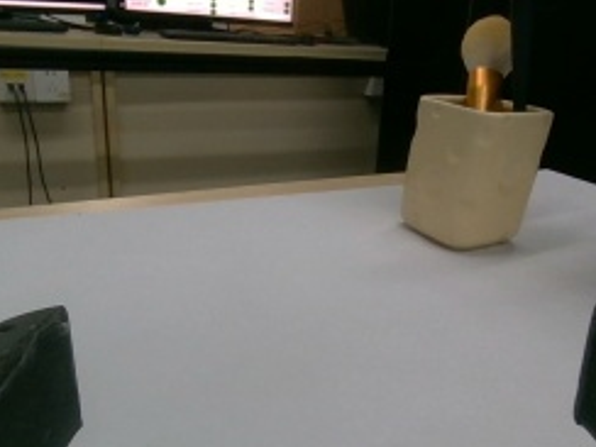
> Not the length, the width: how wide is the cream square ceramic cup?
97 millimetres.
